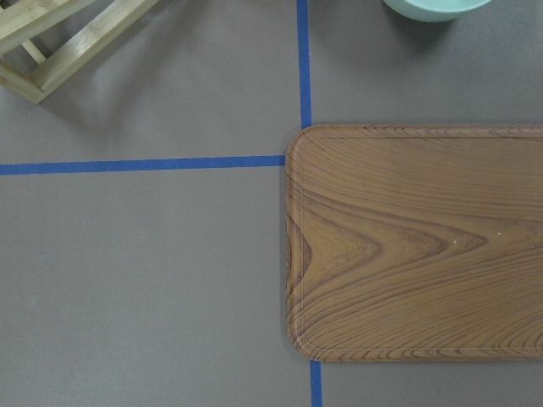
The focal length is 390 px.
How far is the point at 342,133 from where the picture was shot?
1.205 ft

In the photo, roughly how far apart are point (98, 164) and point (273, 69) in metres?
0.191

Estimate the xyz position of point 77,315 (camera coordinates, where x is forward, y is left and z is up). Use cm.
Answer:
(37.1, 18.3, -10.3)

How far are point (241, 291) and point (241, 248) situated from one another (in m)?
0.040

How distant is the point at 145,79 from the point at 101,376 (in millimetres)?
284

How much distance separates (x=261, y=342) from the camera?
36.7cm

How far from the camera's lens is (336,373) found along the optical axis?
1.198 ft

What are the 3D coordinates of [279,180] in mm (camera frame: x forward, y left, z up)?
(375, -7, 24)

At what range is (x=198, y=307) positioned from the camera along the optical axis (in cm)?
37.0

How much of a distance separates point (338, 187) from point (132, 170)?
0.195 m

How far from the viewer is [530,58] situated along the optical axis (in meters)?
0.377

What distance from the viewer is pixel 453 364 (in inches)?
14.35

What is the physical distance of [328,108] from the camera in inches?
14.88

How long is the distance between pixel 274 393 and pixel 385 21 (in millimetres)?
368

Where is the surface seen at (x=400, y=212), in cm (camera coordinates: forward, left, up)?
(36.2, -11.8, -0.6)

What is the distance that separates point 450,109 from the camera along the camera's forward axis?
1.233ft

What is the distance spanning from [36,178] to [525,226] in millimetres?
461

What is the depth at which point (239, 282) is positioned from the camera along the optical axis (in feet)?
1.214
